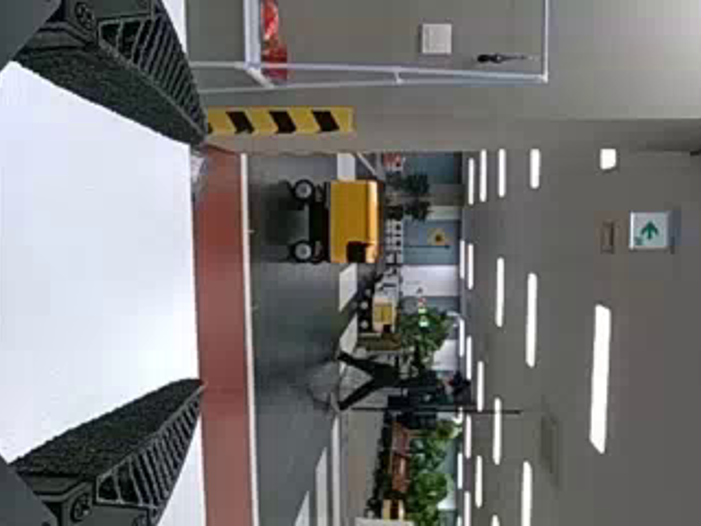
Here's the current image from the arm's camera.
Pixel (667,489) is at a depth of 2.89 m.
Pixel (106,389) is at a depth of 0.45 m.
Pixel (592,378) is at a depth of 4.11 m.
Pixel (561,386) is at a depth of 5.02 m.
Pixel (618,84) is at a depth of 1.86 m.
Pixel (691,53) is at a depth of 1.81 m.
